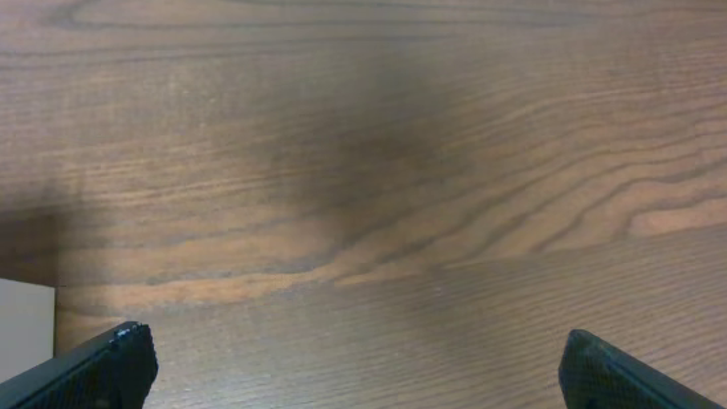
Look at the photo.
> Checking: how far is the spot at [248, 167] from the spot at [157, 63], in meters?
0.117 m
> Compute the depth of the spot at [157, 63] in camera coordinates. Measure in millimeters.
334 mm
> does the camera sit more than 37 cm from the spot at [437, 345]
no
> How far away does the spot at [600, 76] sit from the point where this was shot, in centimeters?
37.1 cm
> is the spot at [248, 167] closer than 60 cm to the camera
yes
